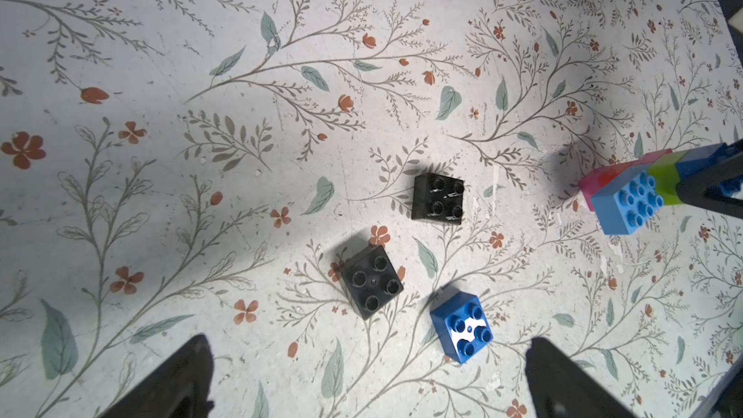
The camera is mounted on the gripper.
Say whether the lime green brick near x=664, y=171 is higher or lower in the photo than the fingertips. Higher
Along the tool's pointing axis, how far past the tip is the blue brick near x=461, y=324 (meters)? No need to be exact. 0.08 m
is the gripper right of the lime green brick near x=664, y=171 No
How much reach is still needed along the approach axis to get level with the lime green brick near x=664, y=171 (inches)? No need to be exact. 6 in
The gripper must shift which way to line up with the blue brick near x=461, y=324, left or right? Right
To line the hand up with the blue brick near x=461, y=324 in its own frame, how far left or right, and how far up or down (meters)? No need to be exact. Right by 0.06 m, down by 0.09 m
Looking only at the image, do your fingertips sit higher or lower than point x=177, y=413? Higher
